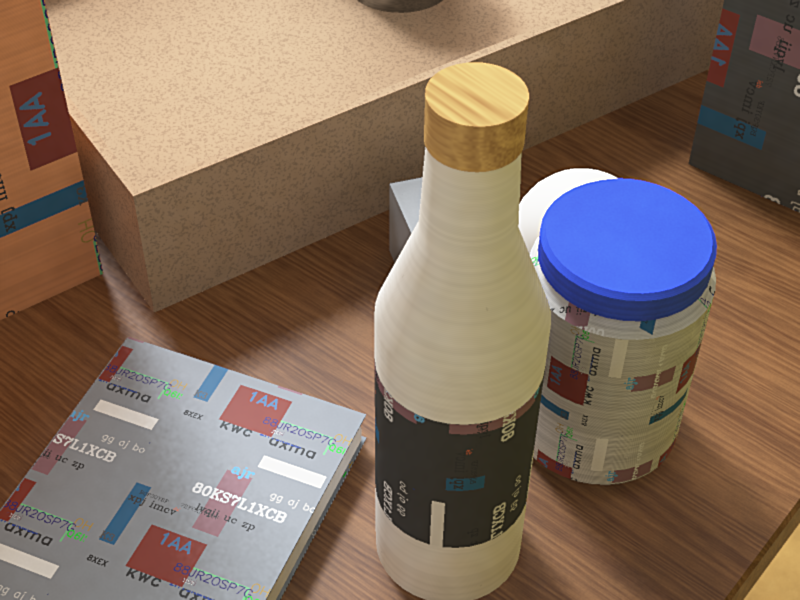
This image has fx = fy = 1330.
how much behind the bottle at 460,350 is the surface at 92,550
A rough figure will do. -> 0.10 metres
Need to know if the surface at 561,106 is further from the camera than the jar at 620,325. -> yes
How far is the surface at 197,172 from where the picture was taken? A rough figure will do. -> 0.60 metres
Range to the surface at 713,345? A rough figure will do. -> 0.63 metres
How far does the camera sit from the surface at 396,166? A rough figure will do. -> 0.67 metres
Tell me how far into the scene the surface at 723,309 sits, measured from the camera. A rough figure will do. -> 0.64 metres
